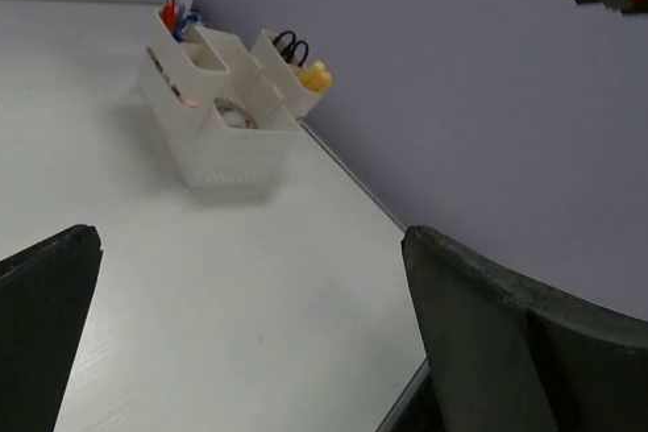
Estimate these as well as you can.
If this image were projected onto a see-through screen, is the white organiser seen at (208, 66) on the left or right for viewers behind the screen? right
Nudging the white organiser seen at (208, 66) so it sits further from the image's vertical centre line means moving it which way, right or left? left
